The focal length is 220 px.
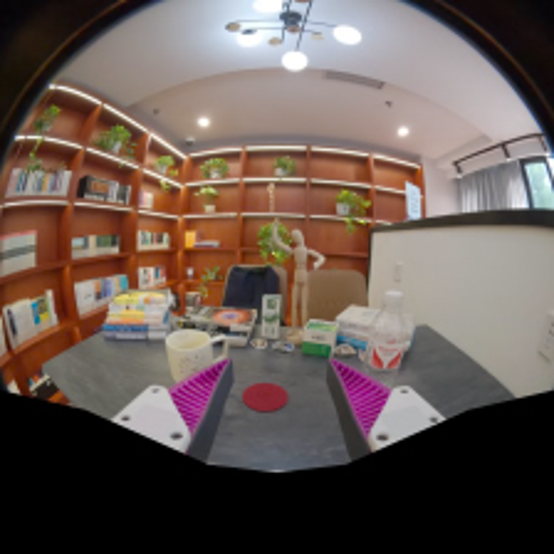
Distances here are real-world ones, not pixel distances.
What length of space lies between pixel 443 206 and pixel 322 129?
5.985ft

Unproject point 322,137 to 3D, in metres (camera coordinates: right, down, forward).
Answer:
(0.538, -1.665, 2.164)

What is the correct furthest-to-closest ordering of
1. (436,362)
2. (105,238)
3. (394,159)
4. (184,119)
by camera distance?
(394,159)
(184,119)
(105,238)
(436,362)

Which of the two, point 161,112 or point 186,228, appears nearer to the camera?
point 161,112

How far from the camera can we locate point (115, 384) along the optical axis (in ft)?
1.029

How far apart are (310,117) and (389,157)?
113.8 centimetres

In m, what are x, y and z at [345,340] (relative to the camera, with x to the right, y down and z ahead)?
(0.196, 0.186, 0.592)

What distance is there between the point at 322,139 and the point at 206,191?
5.051 feet

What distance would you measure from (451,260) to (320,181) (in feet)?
6.543

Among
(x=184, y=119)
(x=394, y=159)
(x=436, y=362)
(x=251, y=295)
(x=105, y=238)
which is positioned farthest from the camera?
(x=394, y=159)

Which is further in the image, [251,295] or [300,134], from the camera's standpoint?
[300,134]

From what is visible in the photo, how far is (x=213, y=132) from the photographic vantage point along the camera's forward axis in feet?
6.761

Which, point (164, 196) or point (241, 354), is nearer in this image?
point (241, 354)

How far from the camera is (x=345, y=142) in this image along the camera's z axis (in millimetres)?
2180

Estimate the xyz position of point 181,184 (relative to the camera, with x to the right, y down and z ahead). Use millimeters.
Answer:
(-1193, -1143, 2328)

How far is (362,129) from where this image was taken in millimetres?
1849

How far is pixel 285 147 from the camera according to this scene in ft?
7.279

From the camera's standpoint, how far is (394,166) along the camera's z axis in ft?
7.484

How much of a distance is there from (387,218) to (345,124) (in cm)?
125.5

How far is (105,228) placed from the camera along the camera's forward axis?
1.454 metres

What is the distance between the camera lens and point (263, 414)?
323 millimetres

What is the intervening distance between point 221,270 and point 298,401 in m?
2.457

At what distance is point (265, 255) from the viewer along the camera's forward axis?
7.727ft
